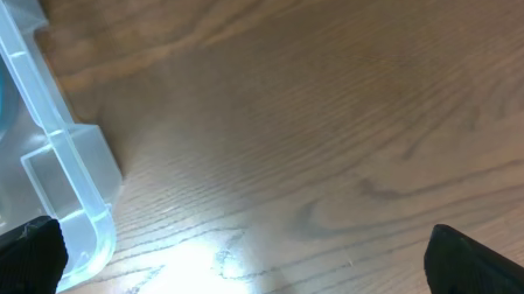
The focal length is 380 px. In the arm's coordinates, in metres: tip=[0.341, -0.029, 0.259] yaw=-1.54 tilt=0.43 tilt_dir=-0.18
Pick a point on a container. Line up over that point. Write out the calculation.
Container: at (47, 168)
Where the gripper would land: (214, 147)
Gap right in the picture ≈ -0.153 m
Gap up in the picture ≈ -0.019 m
Picture right, in the arm's axes = (cos(yaw), sin(yaw)) = (cos(-1.54), sin(-1.54)) = (0.031, -1.000)
Picture up, in the arm's axes = (-sin(yaw), cos(yaw)) = (1.000, 0.031)
Move = gap right * picture right + gap up * picture up = -0.153 * (0.031, -1.000) + (-0.019) * (1.000, 0.031) = (-0.024, 0.152) m
Target = tip + move = (0.341, -0.029) + (-0.024, 0.152) = (0.317, 0.123) m
Distance to move = sqrt((-0.024)^2 + 0.152^2) = 0.154 m
Lined up already (within 0.02 m)? 0.154 >= 0.02, so no
